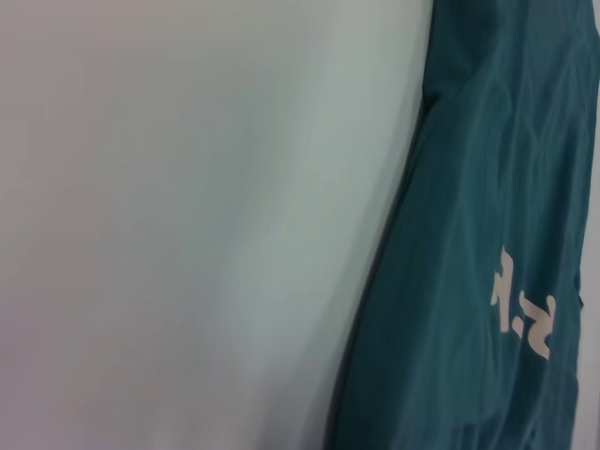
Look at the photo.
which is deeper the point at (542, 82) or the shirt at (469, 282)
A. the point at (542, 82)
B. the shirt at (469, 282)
A
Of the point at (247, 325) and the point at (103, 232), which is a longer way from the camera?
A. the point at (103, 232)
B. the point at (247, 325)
B
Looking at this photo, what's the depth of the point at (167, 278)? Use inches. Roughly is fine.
5 inches
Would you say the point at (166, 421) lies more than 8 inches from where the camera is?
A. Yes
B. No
B
